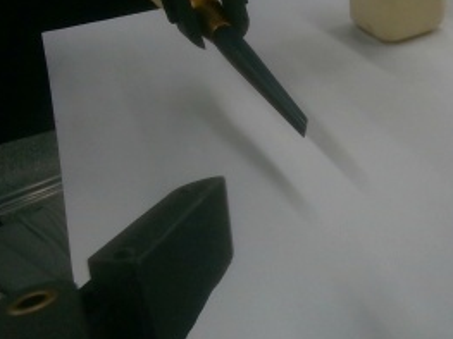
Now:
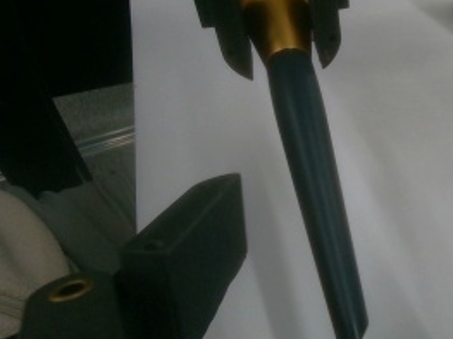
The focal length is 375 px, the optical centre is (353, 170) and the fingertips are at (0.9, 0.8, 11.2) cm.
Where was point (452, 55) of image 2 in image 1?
[356, 68]
